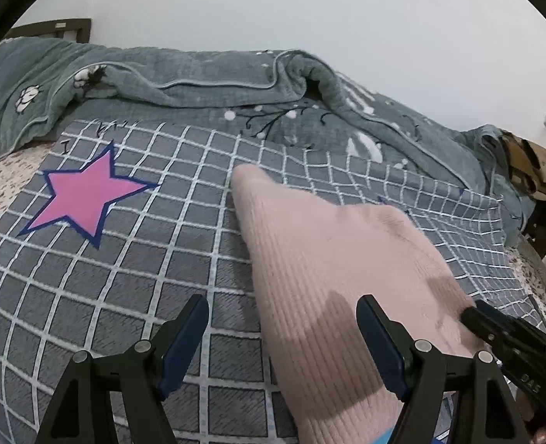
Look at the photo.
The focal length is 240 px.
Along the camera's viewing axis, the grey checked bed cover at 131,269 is 17.2 cm out.
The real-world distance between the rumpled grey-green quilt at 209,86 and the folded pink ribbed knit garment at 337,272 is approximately 38.4 cm.
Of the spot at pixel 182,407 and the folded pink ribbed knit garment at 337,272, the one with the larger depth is the folded pink ribbed knit garment at 337,272.
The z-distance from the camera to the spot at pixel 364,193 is 38.2 cm.
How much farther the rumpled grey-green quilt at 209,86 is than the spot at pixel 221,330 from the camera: 21.1 cm.
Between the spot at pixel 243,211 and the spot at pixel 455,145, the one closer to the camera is the spot at pixel 243,211.
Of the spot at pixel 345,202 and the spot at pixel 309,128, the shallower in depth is the spot at pixel 345,202.
